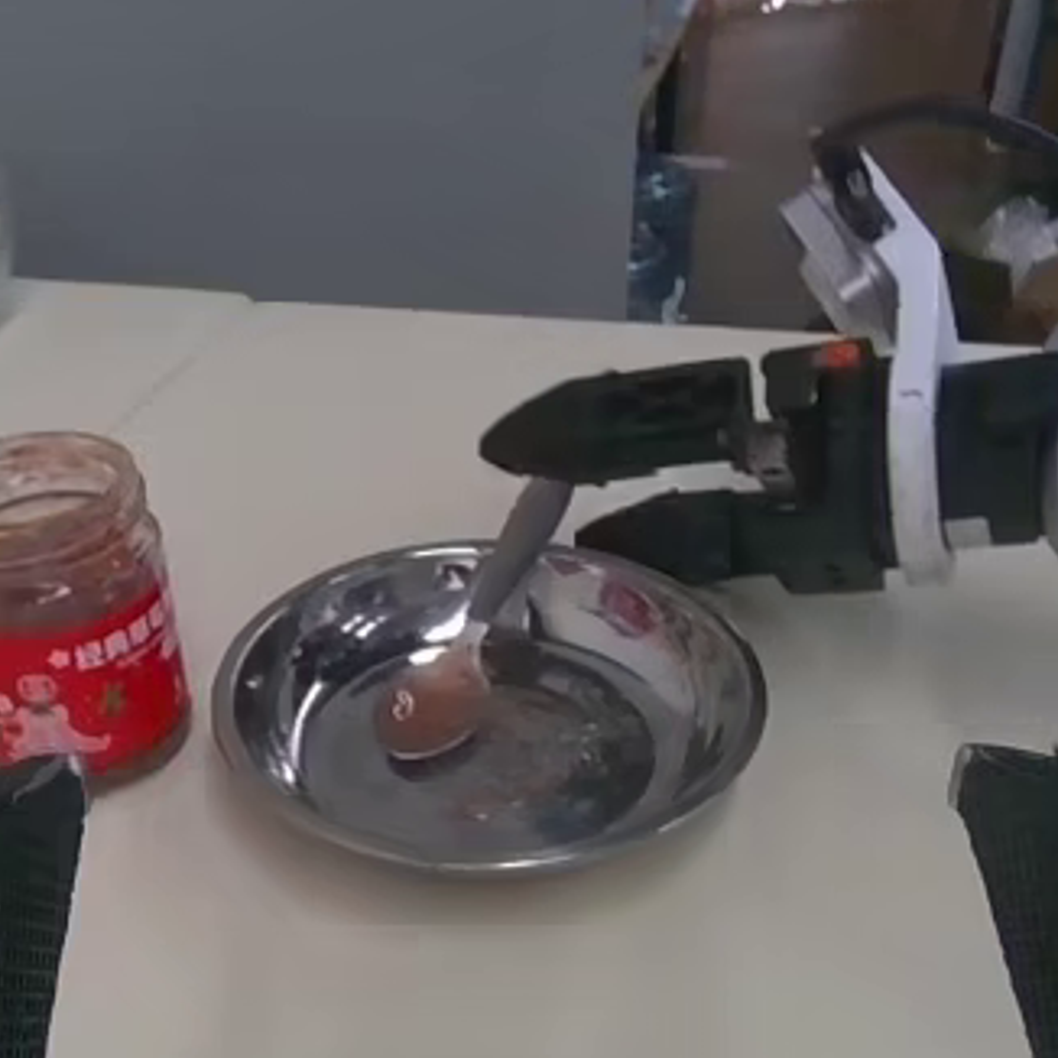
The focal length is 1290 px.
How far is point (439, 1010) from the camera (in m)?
0.27
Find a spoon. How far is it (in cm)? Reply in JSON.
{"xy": [430, 712], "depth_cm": 34.0}
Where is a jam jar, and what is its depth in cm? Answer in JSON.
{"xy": [47, 566], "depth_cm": 29.5}
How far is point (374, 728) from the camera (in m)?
0.35
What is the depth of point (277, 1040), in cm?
26.9
